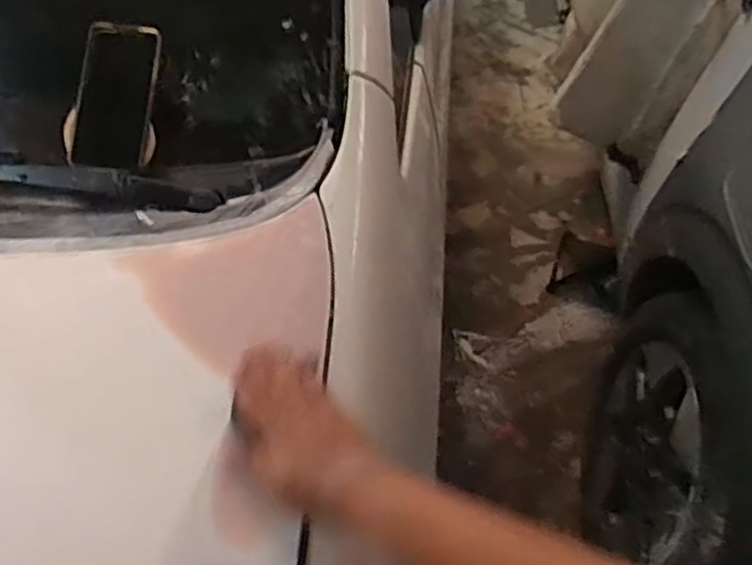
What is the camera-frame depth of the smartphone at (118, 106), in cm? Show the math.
Edges: (120, 23), (106, 169)
Physical span across the line of sight ≈ 15.8 cm
Span in pixels = √((120 - 106)² + (169 - 23)²) = 147 px
Focal length ≈ 670 px
Depth = focal length × physical span / span in pixels = 670 × 15.8 / 147 = 72.0 cm
